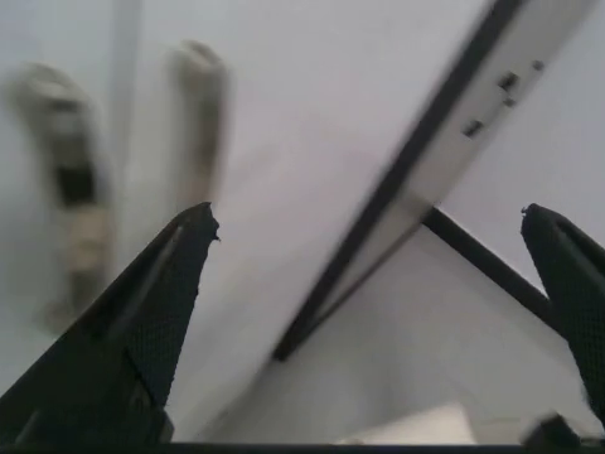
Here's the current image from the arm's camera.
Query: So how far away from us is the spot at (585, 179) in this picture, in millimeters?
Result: about 1102 mm
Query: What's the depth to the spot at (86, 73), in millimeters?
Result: about 141 mm
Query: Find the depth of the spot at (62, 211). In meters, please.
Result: about 0.158 m
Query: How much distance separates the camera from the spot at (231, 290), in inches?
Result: about 14.0 in
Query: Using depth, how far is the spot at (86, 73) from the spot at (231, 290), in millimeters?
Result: about 239 mm
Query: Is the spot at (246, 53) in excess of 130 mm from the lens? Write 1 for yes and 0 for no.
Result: 1
